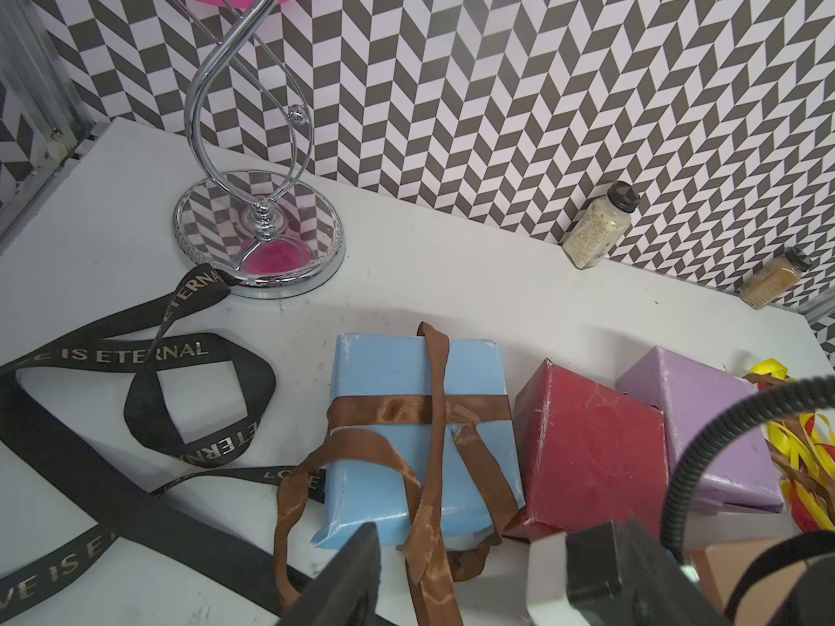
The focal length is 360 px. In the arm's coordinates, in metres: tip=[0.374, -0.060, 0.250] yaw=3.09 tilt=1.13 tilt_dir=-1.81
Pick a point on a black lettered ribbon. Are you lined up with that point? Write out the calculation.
Black lettered ribbon: pixel (100, 484)
Going straight down, the gripper lands at: (355, 571)
Offset right in the image ≈ -0.177 m
Offset up in the image ≈ 0.044 m
Image right, in the arm's axes = (cos(yaw), sin(yaw)) = (cos(3.09), sin(3.09)) = (-0.999, 0.052)
Image up, in the arm's axes = (-sin(yaw), cos(yaw)) = (-0.052, -0.999)
Move = offset right · image right + offset up · image up = -0.177 · (-0.999, 0.052) + 0.044 · (-0.052, -0.999) = (0.175, -0.053) m
Goal = tip + move = (0.374, -0.060) + (0.175, -0.053) = (0.549, -0.113) m
Distance to move = √(0.175² + (-0.053)²) = 0.183 m
Lined up (within 0.02 m)? 0.183 ≥ 0.02, so no
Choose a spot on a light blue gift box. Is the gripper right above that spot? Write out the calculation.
Light blue gift box: pixel (410, 381)
Going straight down, the gripper lands at: (355, 571)
Offset right in the image ≈ 0.012 m
Offset up in the image ≈ 0.113 m
Image right, in the arm's axes = (cos(yaw), sin(yaw)) = (cos(3.09), sin(3.09)) = (-0.999, 0.052)
Image up, in the arm's axes = (-sin(yaw), cos(yaw)) = (-0.052, -0.999)
Move = offset right · image right + offset up · image up = 0.012 · (-0.999, 0.052) + 0.113 · (-0.052, -0.999) = (-0.018, -0.112) m
Goal = tip + move = (0.374, -0.060) + (-0.018, -0.112) = (0.356, -0.172) m
Distance to move = √((-0.018)² + (-0.112)²) = 0.113 m
Lined up (within 0.02 m)? 0.113 ≥ 0.02, so no
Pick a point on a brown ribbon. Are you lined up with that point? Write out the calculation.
Brown ribbon: pixel (426, 413)
Going straight down, the gripper lands at: (355, 571)
Offset right in the image ≈ 0.027 m
Offset up in the image ≈ 0.091 m
Image right, in the arm's axes = (cos(yaw), sin(yaw)) = (cos(3.09), sin(3.09)) = (-0.999, 0.052)
Image up, in the arm's axes = (-sin(yaw), cos(yaw)) = (-0.052, -0.999)
Move = offset right · image right + offset up · image up = 0.027 · (-0.999, 0.052) + 0.091 · (-0.052, -0.999) = (-0.032, -0.090) m
Goal = tip + move = (0.374, -0.060) + (-0.032, -0.090) = (0.342, -0.150) m
Distance to move = √((-0.032)² + (-0.090)²) = 0.096 m
Lined up (within 0.02 m)? 0.096 ≥ 0.02, so no
